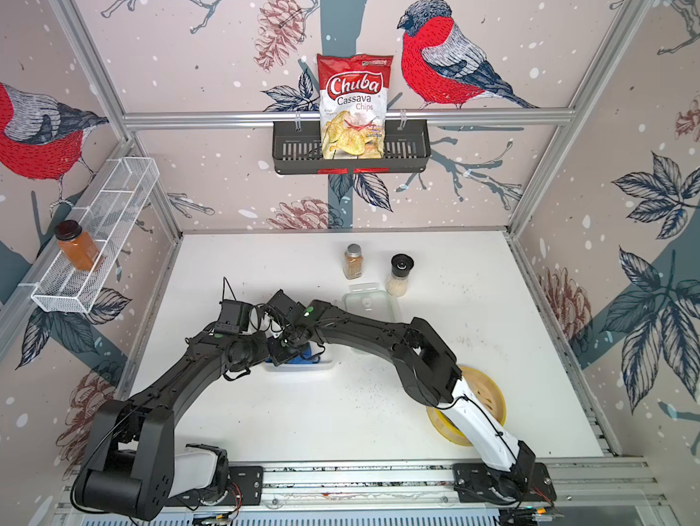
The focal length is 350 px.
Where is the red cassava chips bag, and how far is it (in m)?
(353, 89), 0.865 m
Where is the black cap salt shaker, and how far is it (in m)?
(401, 264), 0.988 m
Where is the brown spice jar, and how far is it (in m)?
(354, 257), 1.040 m
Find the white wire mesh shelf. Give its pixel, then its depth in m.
(108, 210), 0.853 m
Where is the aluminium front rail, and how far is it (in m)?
(639, 478), 0.765 m
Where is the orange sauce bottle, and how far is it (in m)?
(75, 245), 0.670 m
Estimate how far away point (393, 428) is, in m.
0.828
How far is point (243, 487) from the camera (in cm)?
74.0
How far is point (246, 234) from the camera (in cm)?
124.5
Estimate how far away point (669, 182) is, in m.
0.704
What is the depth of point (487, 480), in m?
0.746
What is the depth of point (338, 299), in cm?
104.3
